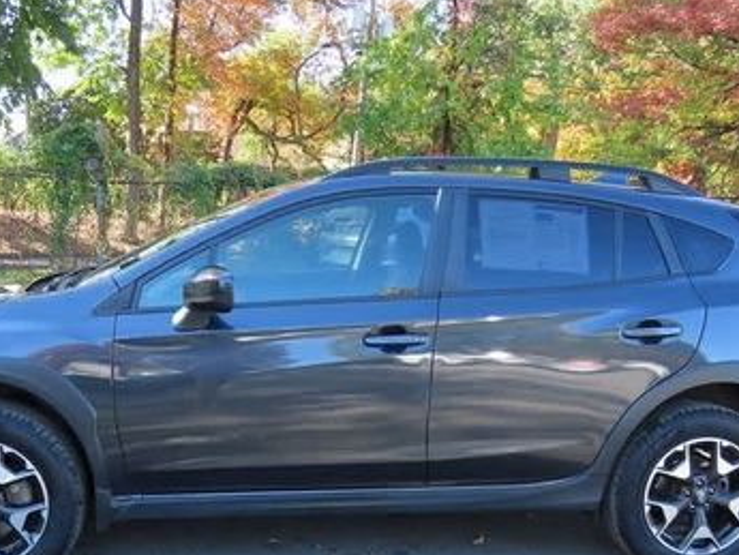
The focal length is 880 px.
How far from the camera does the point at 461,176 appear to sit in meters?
3.83

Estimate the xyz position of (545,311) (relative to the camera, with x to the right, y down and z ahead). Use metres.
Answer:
(0.71, 0.15, 3.67)

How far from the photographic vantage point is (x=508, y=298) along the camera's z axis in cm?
367

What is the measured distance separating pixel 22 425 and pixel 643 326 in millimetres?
2529

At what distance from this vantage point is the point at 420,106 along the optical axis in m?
16.0

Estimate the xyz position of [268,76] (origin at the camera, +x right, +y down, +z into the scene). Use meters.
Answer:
(-2.87, -5.63, 25.30)

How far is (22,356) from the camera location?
10.7ft

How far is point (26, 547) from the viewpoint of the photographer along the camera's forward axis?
3276 mm

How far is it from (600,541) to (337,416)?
157cm

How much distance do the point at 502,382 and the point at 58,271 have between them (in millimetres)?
2232

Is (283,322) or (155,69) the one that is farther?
(155,69)

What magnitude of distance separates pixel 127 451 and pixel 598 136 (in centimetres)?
1683

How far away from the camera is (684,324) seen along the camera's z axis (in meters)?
3.77

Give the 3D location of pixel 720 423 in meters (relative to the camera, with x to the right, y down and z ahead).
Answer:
(1.47, 0.62, 3.79)

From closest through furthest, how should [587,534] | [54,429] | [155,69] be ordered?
1. [54,429]
2. [587,534]
3. [155,69]

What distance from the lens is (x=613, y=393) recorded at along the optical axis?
145 inches

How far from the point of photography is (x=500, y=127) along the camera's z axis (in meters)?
16.3

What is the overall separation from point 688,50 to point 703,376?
13.8 m

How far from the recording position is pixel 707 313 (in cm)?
380

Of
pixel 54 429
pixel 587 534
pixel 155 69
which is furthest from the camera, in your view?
pixel 155 69

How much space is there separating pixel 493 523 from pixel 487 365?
1.10m

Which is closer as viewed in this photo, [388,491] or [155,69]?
[388,491]
